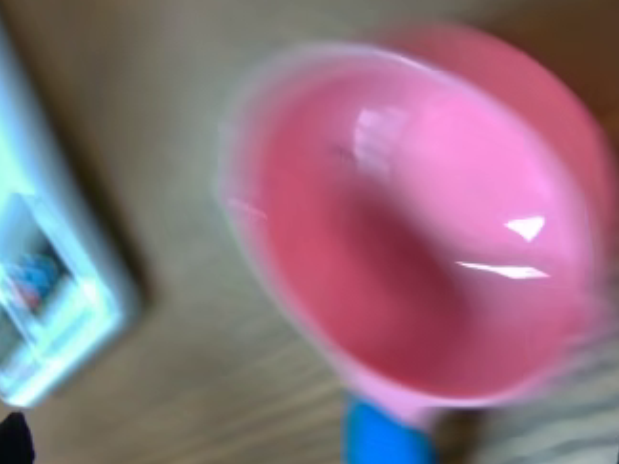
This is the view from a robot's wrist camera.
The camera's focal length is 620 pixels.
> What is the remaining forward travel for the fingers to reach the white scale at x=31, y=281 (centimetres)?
16 centimetres.
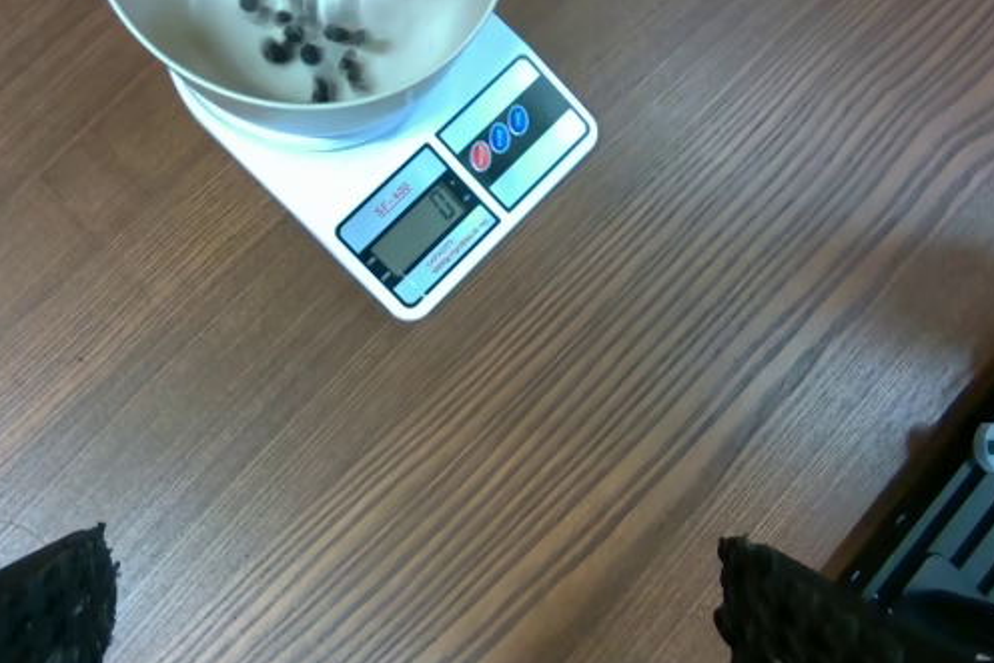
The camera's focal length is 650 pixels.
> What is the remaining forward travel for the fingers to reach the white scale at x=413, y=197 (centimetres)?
26 centimetres.
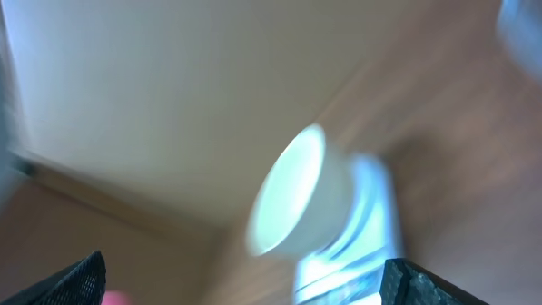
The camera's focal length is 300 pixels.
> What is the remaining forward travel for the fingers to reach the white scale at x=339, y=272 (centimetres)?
18 centimetres.
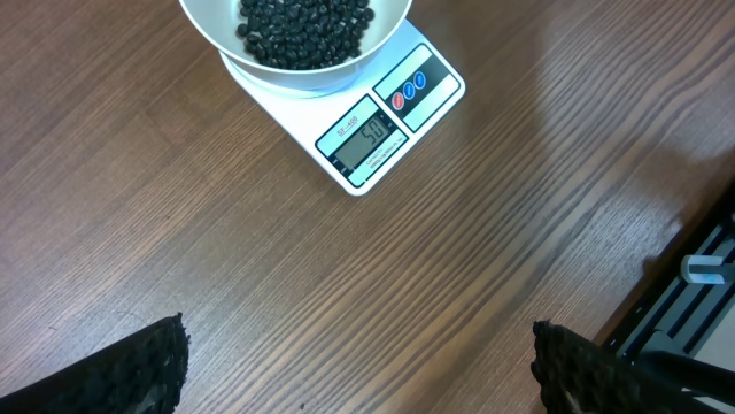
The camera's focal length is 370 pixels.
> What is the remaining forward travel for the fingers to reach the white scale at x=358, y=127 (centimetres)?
25 centimetres.
